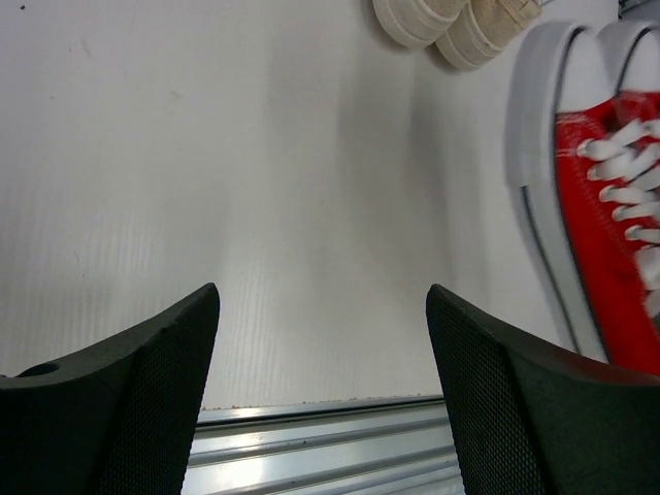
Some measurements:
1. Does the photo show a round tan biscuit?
No.
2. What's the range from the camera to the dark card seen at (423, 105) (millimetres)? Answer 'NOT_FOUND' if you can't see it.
NOT_FOUND
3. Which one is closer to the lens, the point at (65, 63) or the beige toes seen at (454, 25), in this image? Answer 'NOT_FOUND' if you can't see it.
point at (65, 63)
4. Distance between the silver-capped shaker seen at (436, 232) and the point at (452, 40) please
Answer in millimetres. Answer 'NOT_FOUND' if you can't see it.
NOT_FOUND
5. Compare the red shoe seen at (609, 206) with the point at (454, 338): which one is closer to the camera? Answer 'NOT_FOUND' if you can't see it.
point at (454, 338)
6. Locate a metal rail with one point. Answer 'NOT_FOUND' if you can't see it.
(319, 444)
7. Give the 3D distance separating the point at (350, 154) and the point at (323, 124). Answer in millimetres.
36
